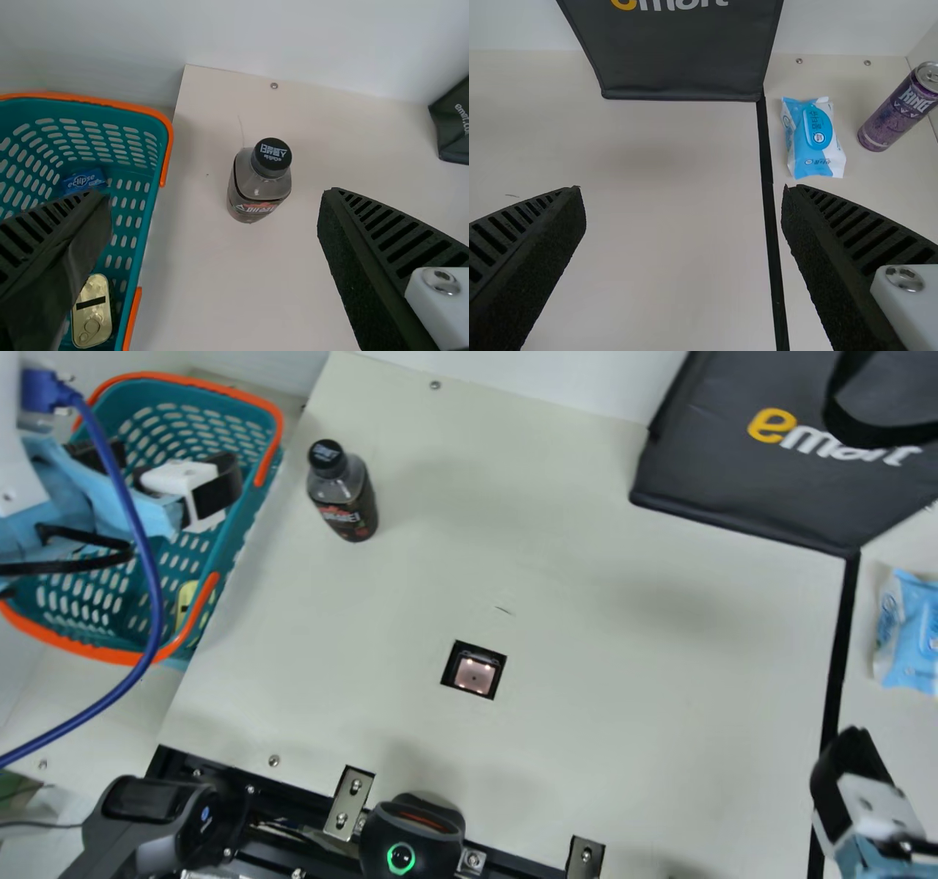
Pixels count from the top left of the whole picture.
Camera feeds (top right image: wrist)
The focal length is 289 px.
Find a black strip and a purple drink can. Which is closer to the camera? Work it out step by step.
Black strip: pixel (768, 183), depth ≈ 46.9 cm
Purple drink can: pixel (897, 113), depth ≈ 41.0 cm
Compare the depths: 41.0 < 46.9
Closer to the camera: purple drink can
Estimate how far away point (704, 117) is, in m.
0.52
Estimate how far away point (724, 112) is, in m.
0.53
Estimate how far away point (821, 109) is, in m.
0.46
